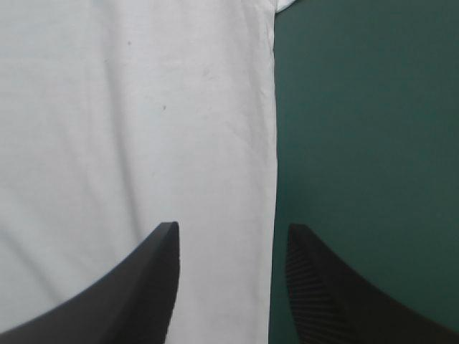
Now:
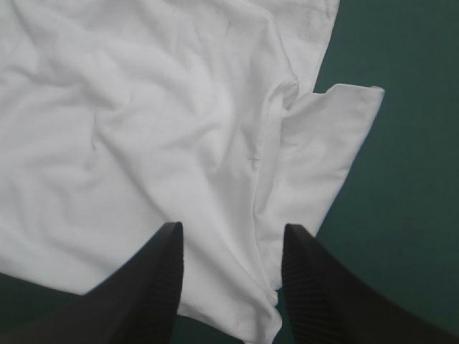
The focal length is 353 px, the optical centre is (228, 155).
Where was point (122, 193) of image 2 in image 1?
hidden
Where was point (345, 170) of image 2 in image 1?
hidden
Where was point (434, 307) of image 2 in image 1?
out of view
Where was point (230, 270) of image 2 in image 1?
out of view
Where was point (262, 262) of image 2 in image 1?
out of view
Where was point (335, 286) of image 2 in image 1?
on the gripper
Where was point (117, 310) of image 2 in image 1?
on the gripper
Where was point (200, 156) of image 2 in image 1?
hidden
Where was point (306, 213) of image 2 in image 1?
hidden
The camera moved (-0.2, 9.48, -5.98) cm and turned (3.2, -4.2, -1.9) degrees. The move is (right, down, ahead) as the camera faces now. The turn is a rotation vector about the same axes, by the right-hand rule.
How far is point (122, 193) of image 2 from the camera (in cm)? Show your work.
Same point in image 1: hidden, so can't triangulate
Depth ≈ 33.2 cm
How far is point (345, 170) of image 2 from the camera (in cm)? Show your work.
Same point in image 1: hidden, so can't triangulate
Depth ≈ 30.3 cm
